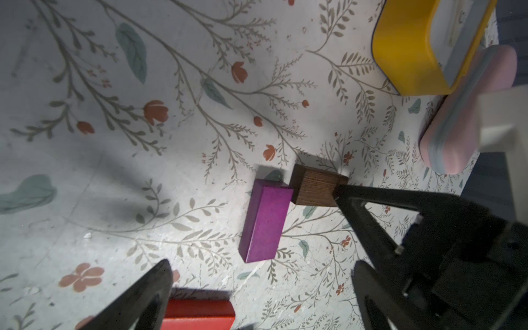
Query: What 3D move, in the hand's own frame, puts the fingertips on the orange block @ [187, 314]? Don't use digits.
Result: Left fifty-two millimetres; down fifty-four millimetres; forward seven millimetres
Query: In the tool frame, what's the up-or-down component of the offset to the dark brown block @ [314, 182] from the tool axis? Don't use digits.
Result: Up six millimetres
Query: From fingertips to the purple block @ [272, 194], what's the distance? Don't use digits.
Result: Fifty millimetres
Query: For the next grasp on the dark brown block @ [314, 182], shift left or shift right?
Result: Right
